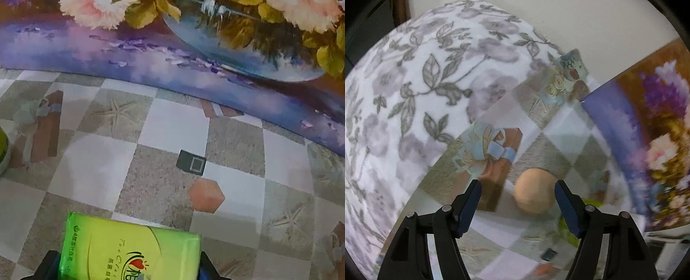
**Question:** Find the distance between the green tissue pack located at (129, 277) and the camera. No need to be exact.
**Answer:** Approximately 0.08 m.

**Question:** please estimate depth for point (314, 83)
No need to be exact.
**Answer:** Approximately 0.22 m.

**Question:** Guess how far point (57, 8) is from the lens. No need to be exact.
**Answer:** Approximately 0.22 m.

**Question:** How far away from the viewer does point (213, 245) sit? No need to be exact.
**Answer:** Approximately 0.17 m.

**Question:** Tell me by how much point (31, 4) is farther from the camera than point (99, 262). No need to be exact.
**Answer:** Approximately 0.13 m.

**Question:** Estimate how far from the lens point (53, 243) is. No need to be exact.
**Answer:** Approximately 0.15 m.

